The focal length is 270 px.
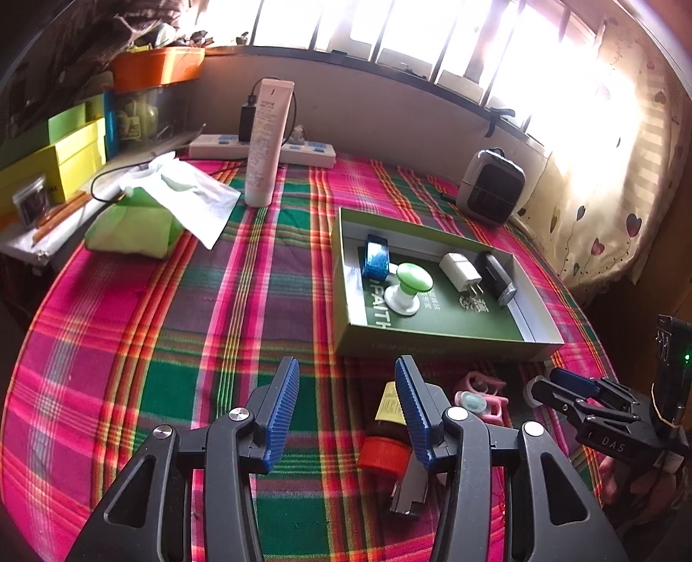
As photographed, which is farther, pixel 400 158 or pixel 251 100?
pixel 400 158

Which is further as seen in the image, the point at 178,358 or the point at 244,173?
the point at 244,173

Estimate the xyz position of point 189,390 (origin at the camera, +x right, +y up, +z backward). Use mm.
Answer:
(-96, -59, -136)

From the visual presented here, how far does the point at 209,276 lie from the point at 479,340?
0.22 meters

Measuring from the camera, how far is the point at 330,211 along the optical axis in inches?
12.45

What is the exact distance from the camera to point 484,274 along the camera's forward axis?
291 millimetres

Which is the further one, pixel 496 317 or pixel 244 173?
pixel 244 173

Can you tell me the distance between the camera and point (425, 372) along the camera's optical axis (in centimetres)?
19.1

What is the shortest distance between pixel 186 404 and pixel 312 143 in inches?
18.28

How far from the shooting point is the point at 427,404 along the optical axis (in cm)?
8.2

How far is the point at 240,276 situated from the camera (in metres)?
0.21

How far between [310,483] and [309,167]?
43.4 centimetres

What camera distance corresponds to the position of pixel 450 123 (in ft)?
1.63

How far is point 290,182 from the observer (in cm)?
35.2

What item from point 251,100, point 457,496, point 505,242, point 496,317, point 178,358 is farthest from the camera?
point 505,242

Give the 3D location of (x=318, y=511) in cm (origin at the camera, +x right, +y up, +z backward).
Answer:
(-1.4, -11.8, -10.9)

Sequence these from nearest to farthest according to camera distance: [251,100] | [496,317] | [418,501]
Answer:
[418,501] → [496,317] → [251,100]

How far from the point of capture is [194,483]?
100mm

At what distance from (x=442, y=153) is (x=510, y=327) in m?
0.48

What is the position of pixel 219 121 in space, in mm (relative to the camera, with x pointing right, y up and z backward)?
(-291, 401, -474)

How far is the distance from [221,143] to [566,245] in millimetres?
804

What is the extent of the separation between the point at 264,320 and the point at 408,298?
11.8cm

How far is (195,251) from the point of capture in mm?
215
